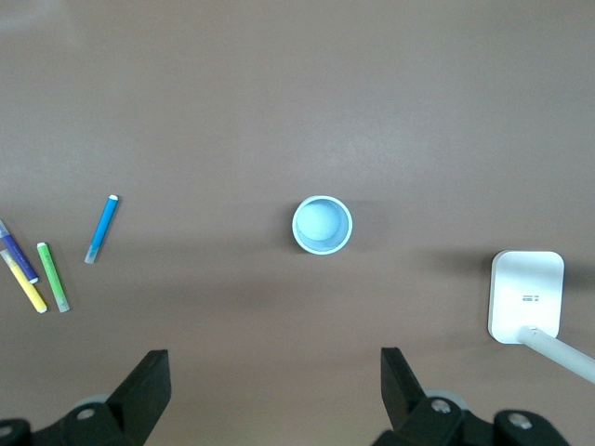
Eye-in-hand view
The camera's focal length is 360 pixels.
Q1. What's the z-distance of the surface at 378,110 from the camera?
[A] 31.3 centimetres [B] 61.6 centimetres
A1. [B]

Q2. please estimate depth for the surface at 548,98
[A] 124.9 centimetres [B] 60.7 centimetres
A2. [B]

Q3. How far away does the surface at 61,242 sit from the point where this was shot?
[A] 103.0 centimetres [B] 41.2 centimetres [C] 65.1 centimetres [D] 26.1 centimetres
A3. [C]

Q4. does the camera sit more than 200 centimetres from the surface at 348,416
[A] No [B] Yes
A4. [A]

Q5. Determine whether the surface at 147,155 is located at a distance greater than 30 centimetres from the camera.
[A] No [B] Yes
A5. [B]

